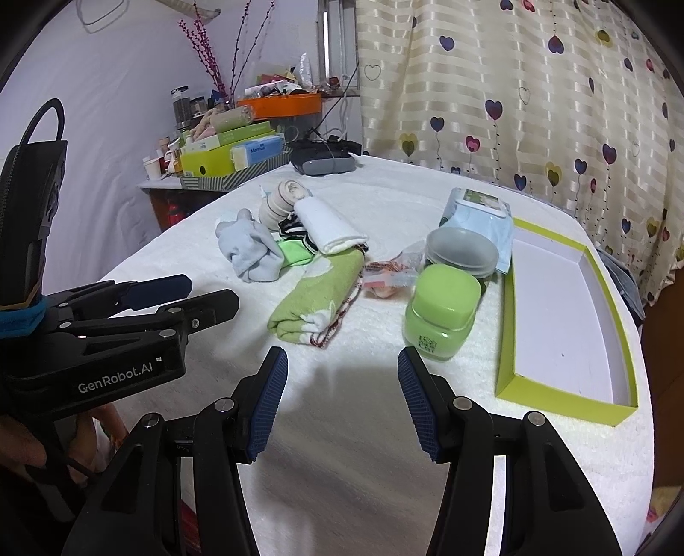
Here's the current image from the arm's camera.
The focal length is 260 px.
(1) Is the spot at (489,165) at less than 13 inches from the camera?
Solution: No.
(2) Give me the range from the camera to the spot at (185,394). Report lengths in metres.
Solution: Around 0.172 metres.
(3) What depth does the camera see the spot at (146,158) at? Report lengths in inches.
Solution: Around 31.6 inches.
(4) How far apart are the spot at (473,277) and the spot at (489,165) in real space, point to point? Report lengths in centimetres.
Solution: Around 70.3 centimetres.
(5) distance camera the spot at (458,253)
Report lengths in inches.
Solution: Around 8.3 inches.
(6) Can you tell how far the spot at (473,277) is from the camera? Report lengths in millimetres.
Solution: Around 180 millimetres.
